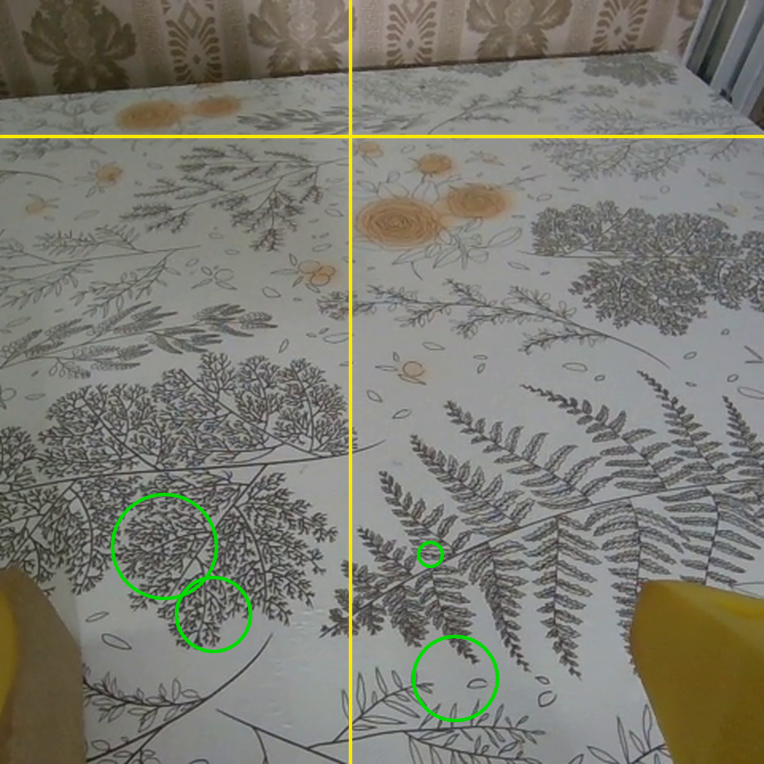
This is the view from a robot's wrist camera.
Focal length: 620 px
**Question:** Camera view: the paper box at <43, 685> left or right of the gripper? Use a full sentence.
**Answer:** With the gripper as reference, the paper box at <43, 685> sits to the left.

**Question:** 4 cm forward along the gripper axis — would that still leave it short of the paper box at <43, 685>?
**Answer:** nope

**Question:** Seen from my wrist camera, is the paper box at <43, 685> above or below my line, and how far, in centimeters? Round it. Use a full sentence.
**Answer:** From the hand camera's perspective, the paper box at <43, 685> is offset from the gripper centerline by 5 cm down.

